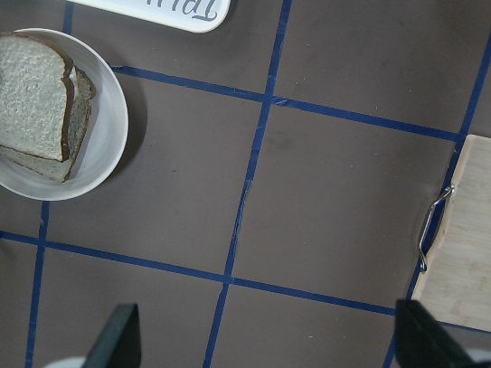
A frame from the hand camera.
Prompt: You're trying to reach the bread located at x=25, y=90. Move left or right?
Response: Left

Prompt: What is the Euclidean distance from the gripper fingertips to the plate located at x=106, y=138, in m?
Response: 0.391 metres

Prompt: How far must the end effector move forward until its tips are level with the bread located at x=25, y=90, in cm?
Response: 30.8 centimetres

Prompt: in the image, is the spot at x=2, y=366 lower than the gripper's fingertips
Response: Yes

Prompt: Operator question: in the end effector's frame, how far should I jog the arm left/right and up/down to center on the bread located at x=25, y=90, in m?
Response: 0.239 metres to the left / 0.098 metres up

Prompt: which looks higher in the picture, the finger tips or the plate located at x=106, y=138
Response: The plate located at x=106, y=138

